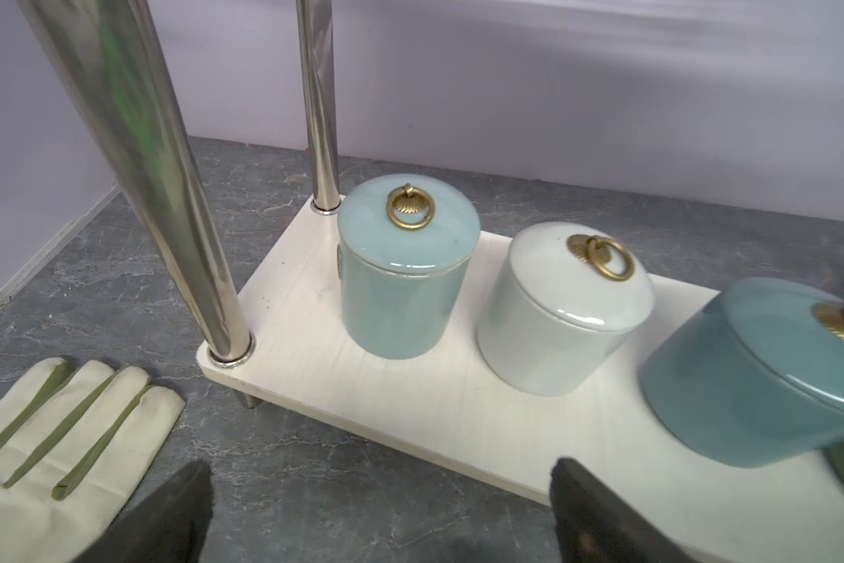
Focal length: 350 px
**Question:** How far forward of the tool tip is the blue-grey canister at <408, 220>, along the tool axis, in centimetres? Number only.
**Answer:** 11.3

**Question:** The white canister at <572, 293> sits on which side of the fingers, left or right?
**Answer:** right

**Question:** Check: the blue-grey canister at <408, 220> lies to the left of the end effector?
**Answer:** no

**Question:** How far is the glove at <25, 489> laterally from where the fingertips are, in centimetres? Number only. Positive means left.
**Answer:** 22.1

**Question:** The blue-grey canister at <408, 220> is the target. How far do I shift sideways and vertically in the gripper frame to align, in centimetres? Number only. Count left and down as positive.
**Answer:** [-1.8, -3.4]

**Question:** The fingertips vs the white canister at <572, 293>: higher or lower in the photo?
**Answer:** lower

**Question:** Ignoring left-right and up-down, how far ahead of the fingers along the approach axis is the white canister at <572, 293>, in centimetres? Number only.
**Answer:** 8.9

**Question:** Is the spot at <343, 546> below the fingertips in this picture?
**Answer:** yes

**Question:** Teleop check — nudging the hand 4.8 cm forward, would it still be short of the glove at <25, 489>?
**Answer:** yes

